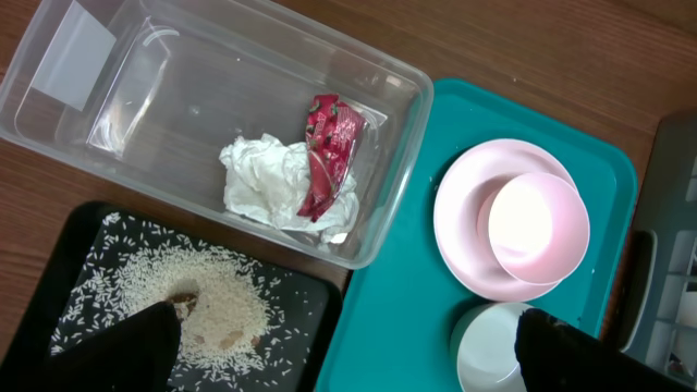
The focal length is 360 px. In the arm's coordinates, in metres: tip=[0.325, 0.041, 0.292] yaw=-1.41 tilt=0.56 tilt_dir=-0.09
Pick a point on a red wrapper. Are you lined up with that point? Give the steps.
Red wrapper: pixel (334, 121)
Where the gripper would land: (307, 255)
Error right in the image ≈ 0.026 m
Error up in the image ≈ 0.133 m
Image right, in the arm's axes = (cos(yaw), sin(yaw)) = (cos(-1.41), sin(-1.41)) = (0.160, -0.987)
Image up, in the arm's axes = (-sin(yaw), cos(yaw)) = (0.987, 0.160)
Move = error right * image right + error up * image up = 0.026 * (0.160, -0.987) + 0.133 * (0.987, 0.160) = (0.135, -0.004) m
Target = tip + move = (0.325, 0.041) + (0.135, -0.004) = (0.460, 0.037) m
Length of the move = sqrt(0.135^2 + (-0.004)^2) = 0.135 m
Lined up (within 0.02 m)? 0.135 >= 0.02, so no
